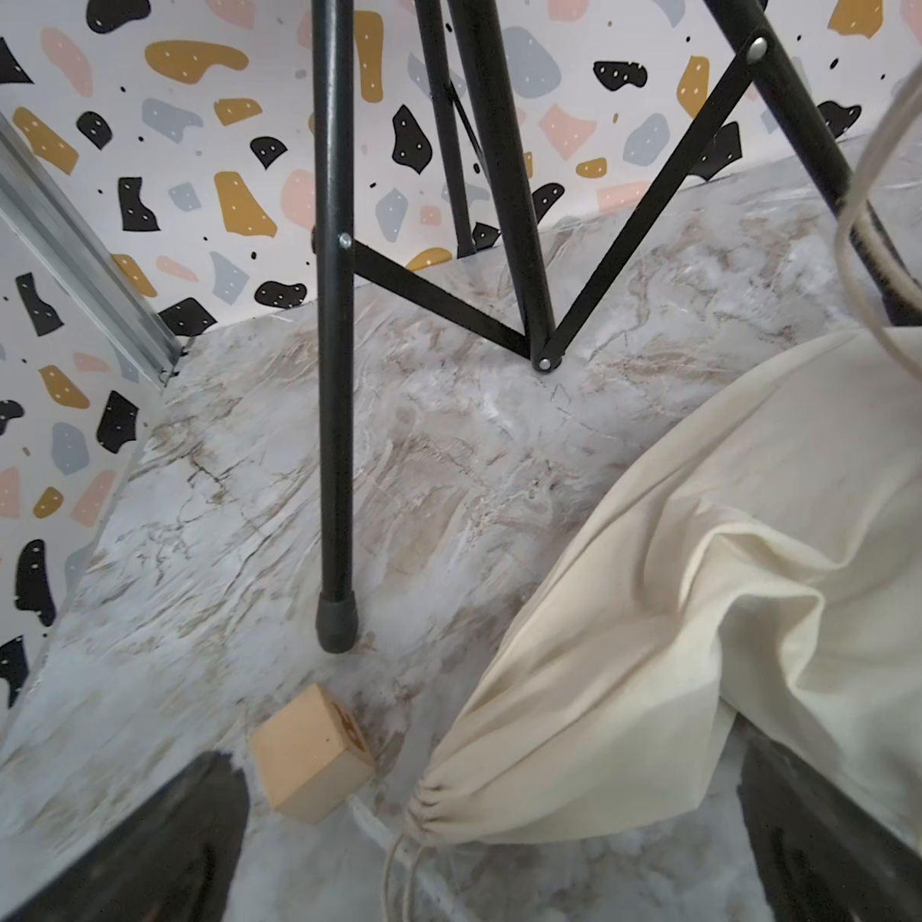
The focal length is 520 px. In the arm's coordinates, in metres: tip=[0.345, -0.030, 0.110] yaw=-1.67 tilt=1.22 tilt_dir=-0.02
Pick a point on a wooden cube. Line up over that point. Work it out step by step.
Wooden cube: at (310, 763)
Spot straight below the gripper: (559, 864)
Gap right in the picture ≈ -0.078 m
Gap up in the picture ≈ 0.026 m
Picture right, in the arm's axes = (cos(yaw), sin(yaw)) = (cos(-1.67), sin(-1.67)) = (-0.099, -0.995)
Picture up, in the arm's axes = (-sin(yaw), cos(yaw)) = (0.995, -0.099)
Move = gap right * picture right + gap up * picture up = -0.078 * (-0.099, -0.995) + 0.026 * (0.995, -0.099) = (0.034, 0.075) m
Target = tip + move = (0.345, -0.030) + (0.034, 0.075) = (0.379, 0.045) m
Distance to move = sqrt(0.034^2 + 0.075^2) = 0.082 m
Lined up before the move (within 0.02 m)? 0.082 >= 0.02, so no
